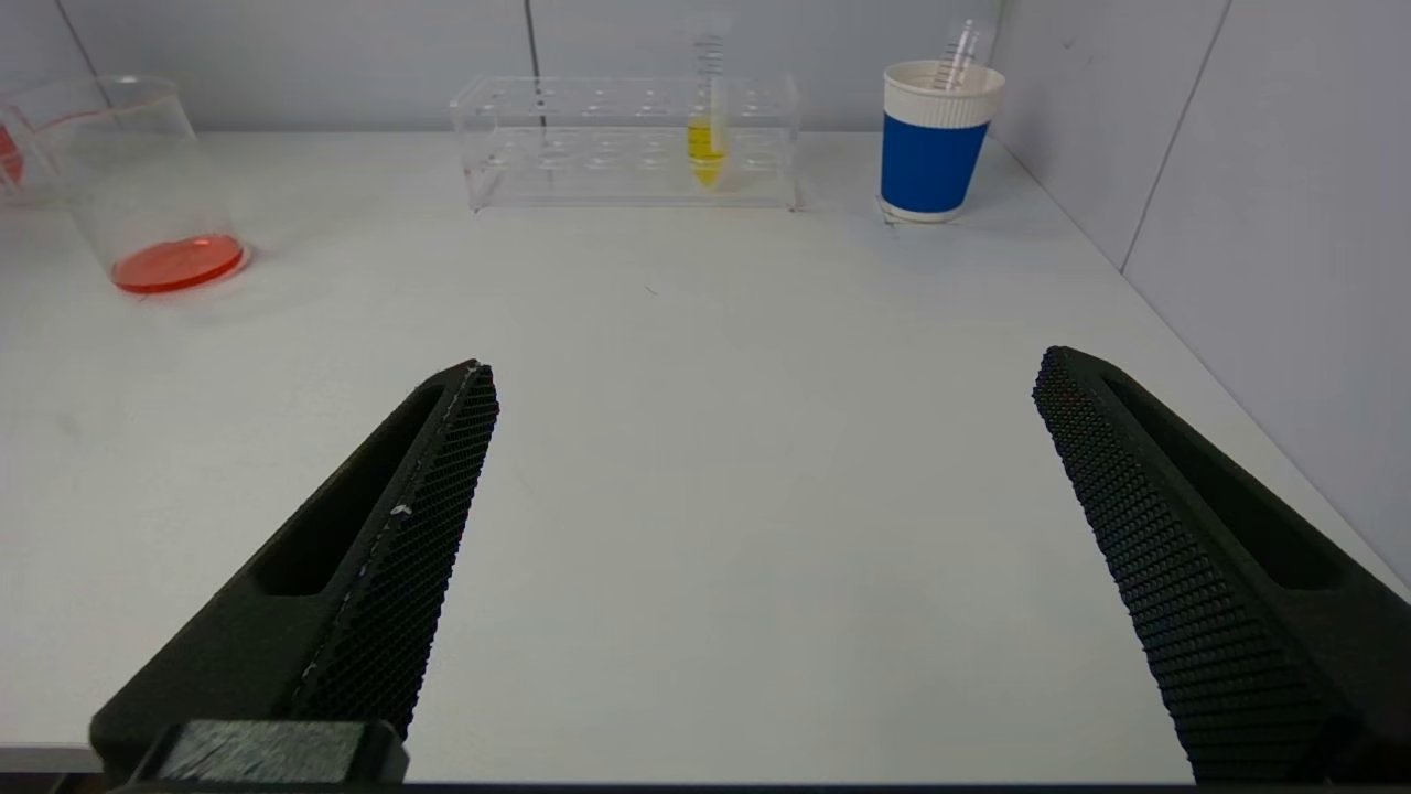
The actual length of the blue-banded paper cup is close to nine centimetres.
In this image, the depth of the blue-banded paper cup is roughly forty-five centimetres.
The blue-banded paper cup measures six centimetres across.
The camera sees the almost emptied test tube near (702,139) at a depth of fifty centimetres.
